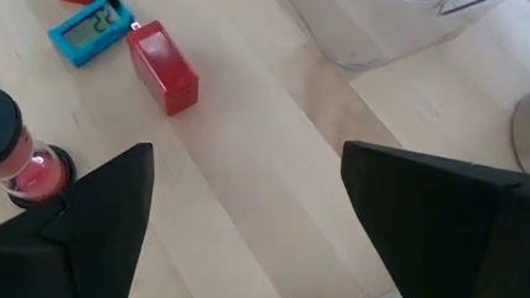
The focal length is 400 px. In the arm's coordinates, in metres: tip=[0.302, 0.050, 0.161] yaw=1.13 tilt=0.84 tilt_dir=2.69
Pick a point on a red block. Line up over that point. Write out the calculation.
Red block: pixel (164, 70)
Spot straight below the gripper: (226, 241)
Error right in the image ≈ -0.044 m
Error up in the image ≈ 0.107 m
Image right, in the arm's axes = (cos(yaw), sin(yaw)) = (cos(1.13), sin(1.13)) = (0.427, 0.904)
Image up, in the arm's axes = (-sin(yaw), cos(yaw)) = (-0.904, 0.427)
Move = error right × image right + error up × image up = -0.044 × (0.427, 0.904) + 0.107 × (-0.904, 0.427) = (-0.116, 0.006) m
Goal = tip + move = (0.302, 0.050) + (-0.116, 0.006) = (0.186, 0.056) m
Distance to move = √((-0.116)² + 0.006²) = 0.116 m
Lined up before the move (within 0.02 m)? 0.116 ≥ 0.02, so no
